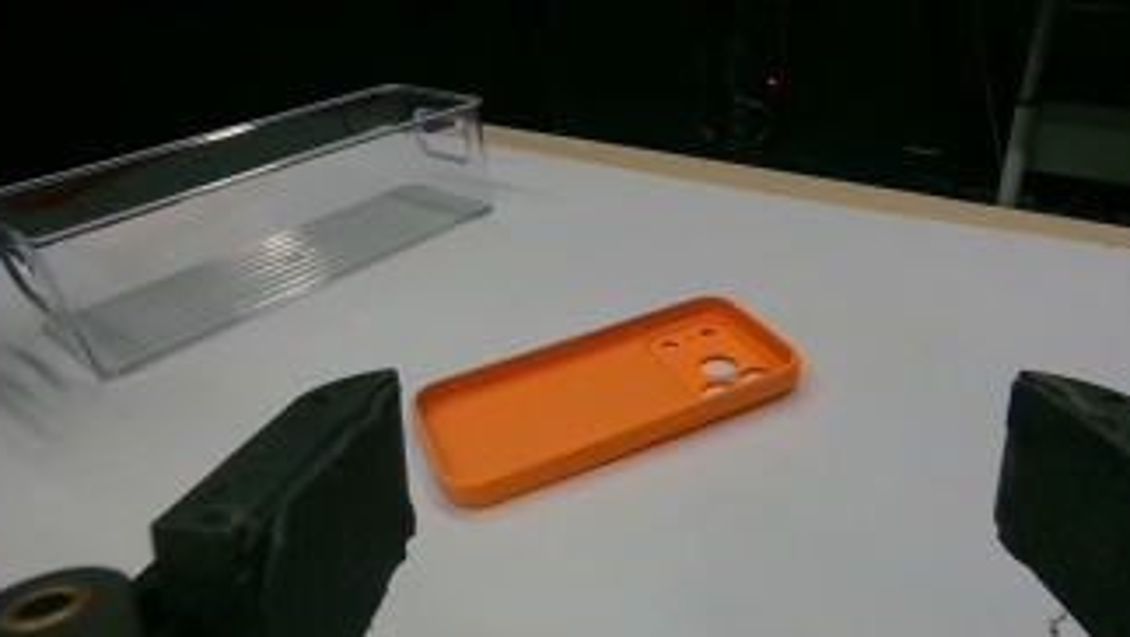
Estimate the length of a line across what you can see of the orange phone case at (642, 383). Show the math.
True span ≈ 15.5 cm
Edge pixels: (426, 455), (782, 337)
Apparent span = √((782 − 426)² + (455 − 337)²) = 375 px
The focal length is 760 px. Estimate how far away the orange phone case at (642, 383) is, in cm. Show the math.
Depth = focal length × true span / apparent span = 760 × 15.5 / 375 = 31.4 cm
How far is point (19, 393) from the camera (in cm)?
35.0
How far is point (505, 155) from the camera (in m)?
0.608
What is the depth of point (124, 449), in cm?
31.1
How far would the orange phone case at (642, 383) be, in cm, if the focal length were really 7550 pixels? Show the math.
Depth = focal length × true span / apparent span = 7550 × 15.5 / 375 = 312.1 cm
